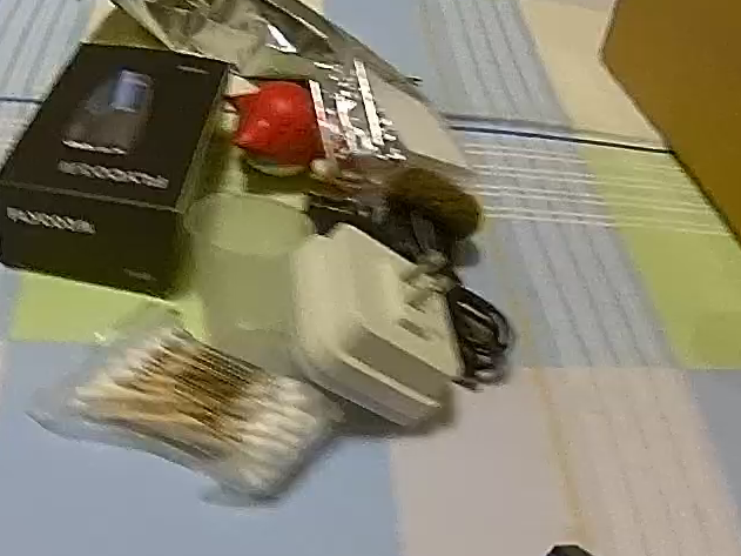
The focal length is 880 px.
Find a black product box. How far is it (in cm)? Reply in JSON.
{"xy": [108, 172], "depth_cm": 34.8}
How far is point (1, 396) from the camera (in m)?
0.323
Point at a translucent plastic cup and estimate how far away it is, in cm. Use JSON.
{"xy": [249, 260], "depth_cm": 38.5}
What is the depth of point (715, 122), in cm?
43.4
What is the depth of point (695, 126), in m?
0.452
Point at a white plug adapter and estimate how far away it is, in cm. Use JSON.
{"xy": [378, 330], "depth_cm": 29.9}
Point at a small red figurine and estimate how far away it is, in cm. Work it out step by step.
Position in the image: (278, 125)
Opposite edges: (235, 133), (318, 121)
Span in pixels = √((318 − 235)² + (133 − 121)²) = 84 px
True span ≈ 3.8 cm
Depth = focal length × true span / span in pixels = 880 × 3.8 / 84 = 39.8 cm
